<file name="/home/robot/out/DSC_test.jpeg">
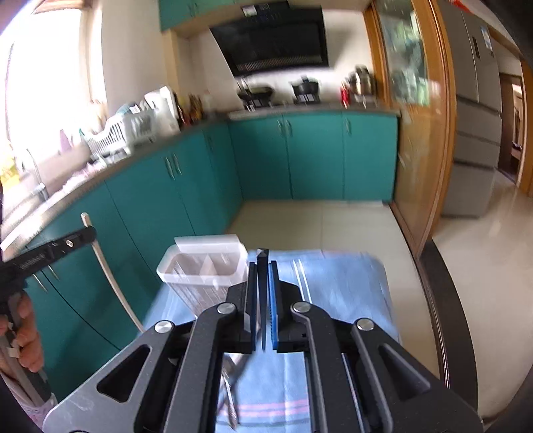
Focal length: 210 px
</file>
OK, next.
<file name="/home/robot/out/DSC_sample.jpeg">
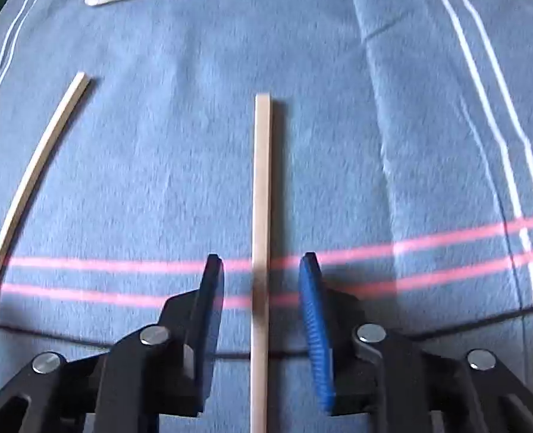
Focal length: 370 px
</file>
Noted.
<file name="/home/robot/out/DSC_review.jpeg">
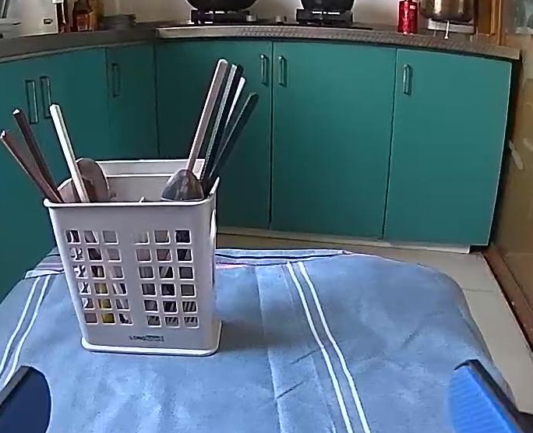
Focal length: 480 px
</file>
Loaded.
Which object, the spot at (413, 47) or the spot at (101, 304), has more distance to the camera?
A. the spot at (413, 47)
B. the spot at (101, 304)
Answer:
A.
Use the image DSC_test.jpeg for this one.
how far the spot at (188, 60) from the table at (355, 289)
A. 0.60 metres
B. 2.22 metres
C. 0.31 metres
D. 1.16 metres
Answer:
B.
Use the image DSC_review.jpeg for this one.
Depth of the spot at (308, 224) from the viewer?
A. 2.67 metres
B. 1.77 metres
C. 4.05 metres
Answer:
B.
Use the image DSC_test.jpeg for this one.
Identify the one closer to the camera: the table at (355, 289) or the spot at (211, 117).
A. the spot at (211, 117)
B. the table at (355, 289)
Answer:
B.
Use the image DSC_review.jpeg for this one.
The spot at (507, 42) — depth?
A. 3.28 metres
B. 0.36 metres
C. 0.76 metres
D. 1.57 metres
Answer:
D.
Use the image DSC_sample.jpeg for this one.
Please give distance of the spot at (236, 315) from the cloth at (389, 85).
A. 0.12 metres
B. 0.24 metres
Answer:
A.
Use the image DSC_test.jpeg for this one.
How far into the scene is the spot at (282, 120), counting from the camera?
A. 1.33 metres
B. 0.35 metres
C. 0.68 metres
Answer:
A.
